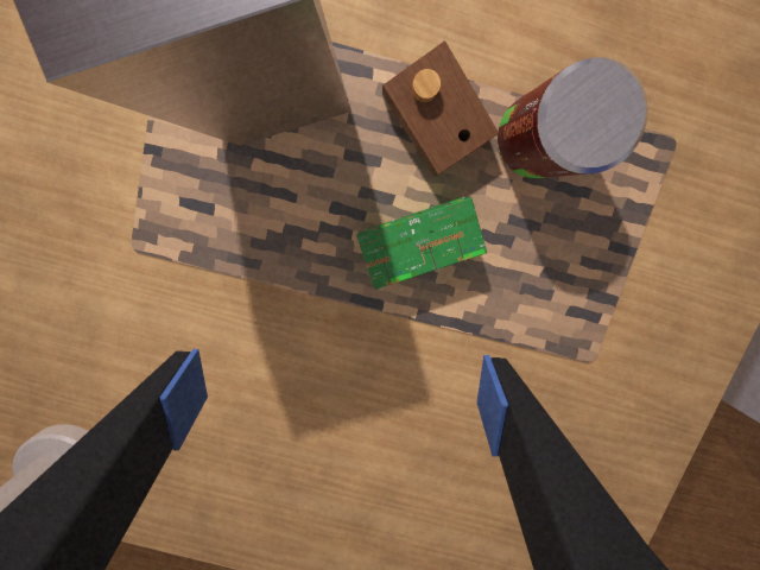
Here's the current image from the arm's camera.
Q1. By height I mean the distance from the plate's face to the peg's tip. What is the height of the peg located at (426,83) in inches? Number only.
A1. 0.6

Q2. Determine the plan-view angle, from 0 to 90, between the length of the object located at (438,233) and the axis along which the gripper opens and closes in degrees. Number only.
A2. 20

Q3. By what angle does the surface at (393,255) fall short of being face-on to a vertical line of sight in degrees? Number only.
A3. 0

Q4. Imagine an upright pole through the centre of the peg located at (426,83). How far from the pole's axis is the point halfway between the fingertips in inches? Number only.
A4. 5.7

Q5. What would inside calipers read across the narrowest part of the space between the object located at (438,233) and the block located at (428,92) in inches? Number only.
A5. 1.0

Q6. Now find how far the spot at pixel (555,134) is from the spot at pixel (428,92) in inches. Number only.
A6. 4.2

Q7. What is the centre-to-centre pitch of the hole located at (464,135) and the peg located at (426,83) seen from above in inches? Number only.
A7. 2.0

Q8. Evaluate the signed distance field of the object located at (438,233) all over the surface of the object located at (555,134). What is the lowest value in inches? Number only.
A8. 1.9

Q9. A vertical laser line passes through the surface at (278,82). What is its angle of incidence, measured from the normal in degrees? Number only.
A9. 90

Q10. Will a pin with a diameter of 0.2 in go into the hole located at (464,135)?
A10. yes

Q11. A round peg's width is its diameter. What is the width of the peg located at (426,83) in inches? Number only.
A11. 0.8

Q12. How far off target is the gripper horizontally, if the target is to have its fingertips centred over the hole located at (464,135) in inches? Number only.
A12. 5.0

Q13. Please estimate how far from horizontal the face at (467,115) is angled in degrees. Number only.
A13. 0

